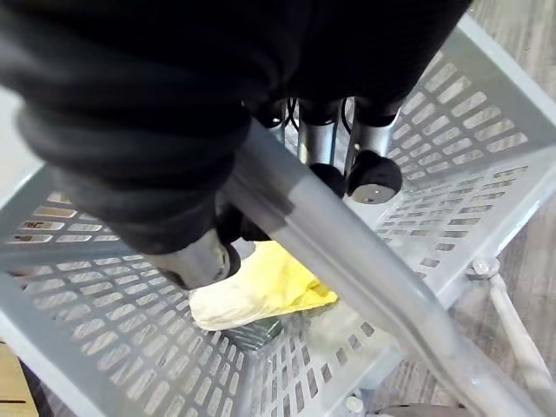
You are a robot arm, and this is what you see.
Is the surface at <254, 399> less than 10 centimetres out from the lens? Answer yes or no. No
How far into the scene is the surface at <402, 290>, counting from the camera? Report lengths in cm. The surface at <402, 290> sits about 7.9 centimetres away.
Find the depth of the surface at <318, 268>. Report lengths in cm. The surface at <318, 268> sits about 8.5 centimetres away.
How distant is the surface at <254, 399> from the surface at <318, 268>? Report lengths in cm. It's about 24.4 centimetres.
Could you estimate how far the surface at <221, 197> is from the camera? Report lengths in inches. Looks like 3.8 inches.
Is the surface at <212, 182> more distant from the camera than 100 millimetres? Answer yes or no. No
